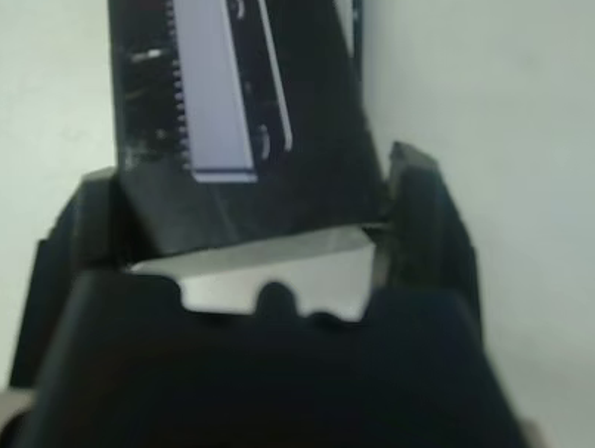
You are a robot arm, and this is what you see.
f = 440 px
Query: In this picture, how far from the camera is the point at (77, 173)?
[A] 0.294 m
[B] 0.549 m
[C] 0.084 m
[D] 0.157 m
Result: D
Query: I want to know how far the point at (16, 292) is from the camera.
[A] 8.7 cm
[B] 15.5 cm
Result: B
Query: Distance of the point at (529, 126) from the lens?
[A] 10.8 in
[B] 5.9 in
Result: B
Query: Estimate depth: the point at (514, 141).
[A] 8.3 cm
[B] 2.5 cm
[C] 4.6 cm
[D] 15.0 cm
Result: D
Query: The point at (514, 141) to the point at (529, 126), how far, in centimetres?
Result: 0.7 cm
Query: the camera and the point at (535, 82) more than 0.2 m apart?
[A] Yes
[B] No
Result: B
